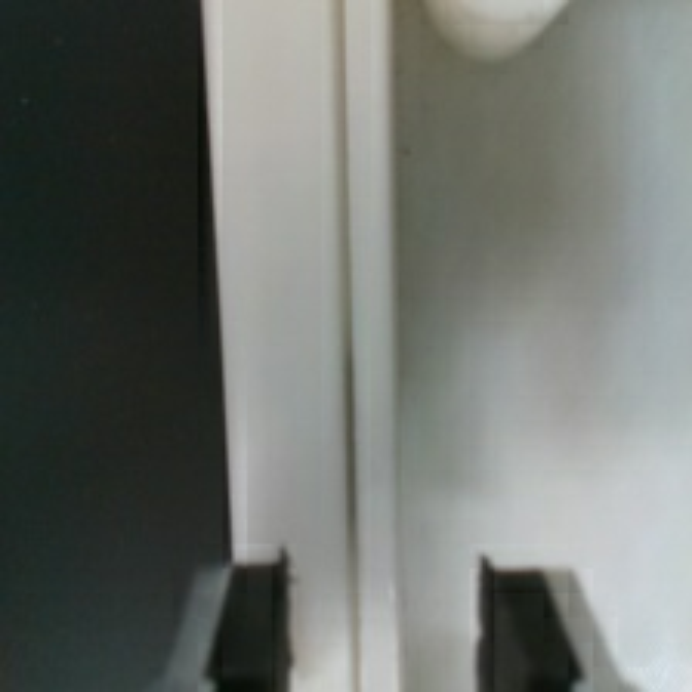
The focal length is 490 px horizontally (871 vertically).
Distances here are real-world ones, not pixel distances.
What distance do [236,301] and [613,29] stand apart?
0.074 m

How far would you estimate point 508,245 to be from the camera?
0.097 meters

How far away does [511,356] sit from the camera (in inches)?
3.90

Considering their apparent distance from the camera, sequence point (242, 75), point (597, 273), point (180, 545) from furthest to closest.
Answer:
point (180, 545) > point (597, 273) > point (242, 75)

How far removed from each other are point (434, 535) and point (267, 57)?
0.064 metres

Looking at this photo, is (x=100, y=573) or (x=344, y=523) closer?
(x=344, y=523)

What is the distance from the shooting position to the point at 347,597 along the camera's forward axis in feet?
0.267

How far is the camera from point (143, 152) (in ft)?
0.359

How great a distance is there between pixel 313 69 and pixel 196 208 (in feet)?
0.150

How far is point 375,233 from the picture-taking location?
75 mm

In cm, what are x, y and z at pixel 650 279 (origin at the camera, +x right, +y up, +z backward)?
(5.8, 0.7, -9.4)

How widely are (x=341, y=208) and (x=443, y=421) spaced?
0.130 feet

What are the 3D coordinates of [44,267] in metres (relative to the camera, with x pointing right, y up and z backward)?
(-0.072, 0.010, -0.116)

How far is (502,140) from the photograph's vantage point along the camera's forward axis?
0.313ft

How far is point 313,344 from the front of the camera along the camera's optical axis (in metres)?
0.078

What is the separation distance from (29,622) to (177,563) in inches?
1.71

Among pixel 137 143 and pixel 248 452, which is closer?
pixel 248 452

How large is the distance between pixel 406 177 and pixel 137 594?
0.086 m

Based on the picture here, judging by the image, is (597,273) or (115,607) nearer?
(597,273)

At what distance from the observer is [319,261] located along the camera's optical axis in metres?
0.077

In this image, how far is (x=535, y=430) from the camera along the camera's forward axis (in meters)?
0.100

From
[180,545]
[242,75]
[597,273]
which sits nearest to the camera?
[242,75]

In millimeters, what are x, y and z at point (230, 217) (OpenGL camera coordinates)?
(-19, 11, -77)
